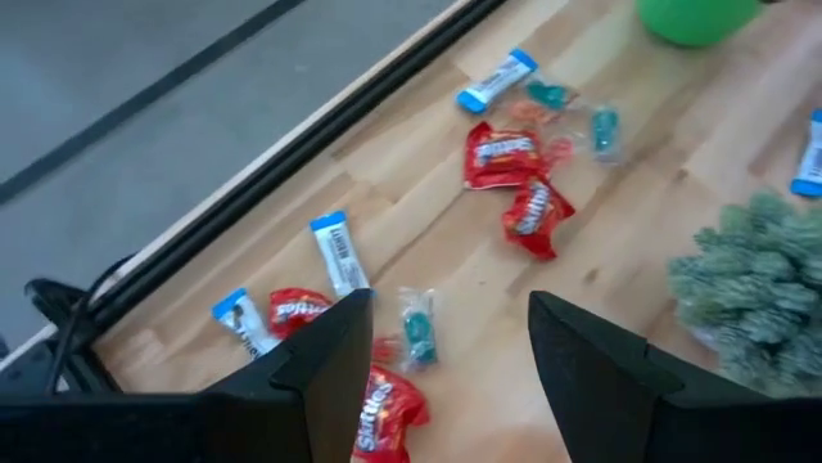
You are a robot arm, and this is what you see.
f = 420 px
Which sideways error, left or right from the camera's view, does the red packet located at (298, 310) have when the gripper is the reference?
Answer:
left
If the blue-and-white bar were moved farther out on its current side of the gripper, which way would it go in the image, right or left?
Answer:
left
